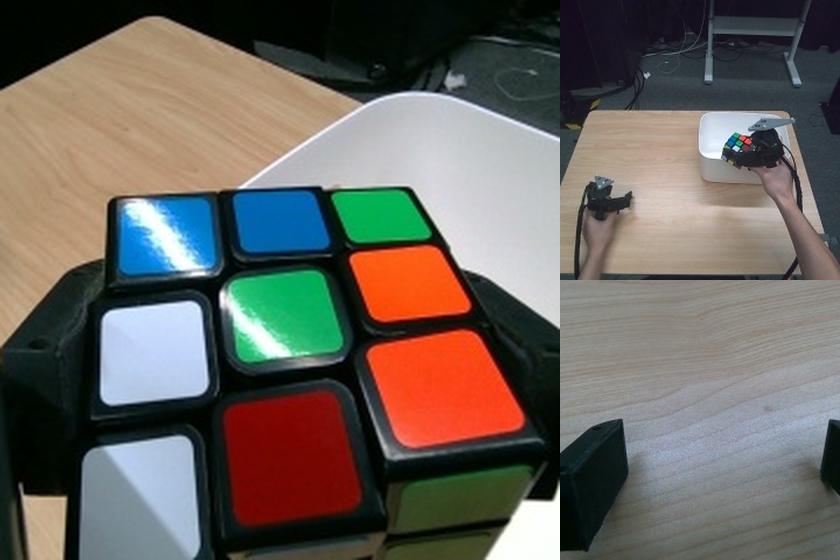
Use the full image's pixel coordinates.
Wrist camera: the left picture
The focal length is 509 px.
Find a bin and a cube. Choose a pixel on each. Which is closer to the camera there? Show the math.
Bin: pixel (542, 199), depth ≈ 24.1 cm
Cube: pixel (285, 351), depth ≈ 7.6 cm
Comparison: 7.6 < 24.1
Answer: cube
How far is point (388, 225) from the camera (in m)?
0.093
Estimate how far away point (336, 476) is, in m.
0.064
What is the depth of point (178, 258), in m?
0.089
